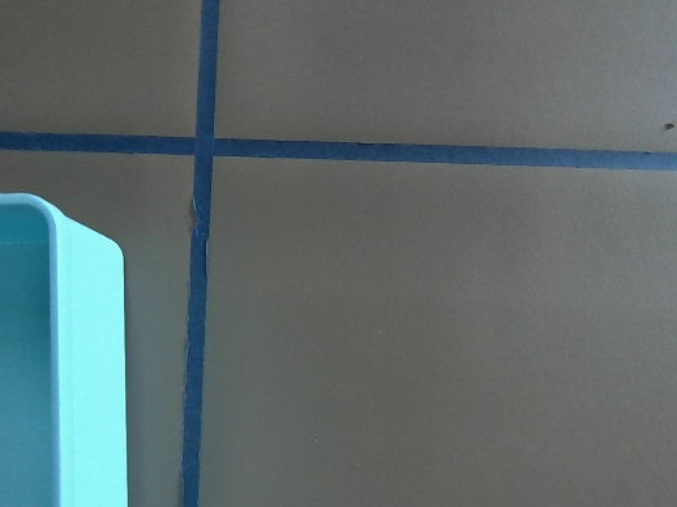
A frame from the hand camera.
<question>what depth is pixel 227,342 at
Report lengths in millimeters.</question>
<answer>Approximately 336 millimeters.</answer>
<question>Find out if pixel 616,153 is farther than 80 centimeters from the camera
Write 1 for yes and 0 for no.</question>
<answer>0</answer>
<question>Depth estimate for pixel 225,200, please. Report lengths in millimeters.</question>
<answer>About 341 millimeters from the camera.</answer>
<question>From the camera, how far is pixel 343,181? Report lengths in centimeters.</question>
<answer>I'd estimate 34.3 centimeters.</answer>
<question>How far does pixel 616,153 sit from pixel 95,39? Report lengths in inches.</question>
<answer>That's roughly 11.9 inches.</answer>
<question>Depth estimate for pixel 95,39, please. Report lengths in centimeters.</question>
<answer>Around 34.4 centimeters.</answer>
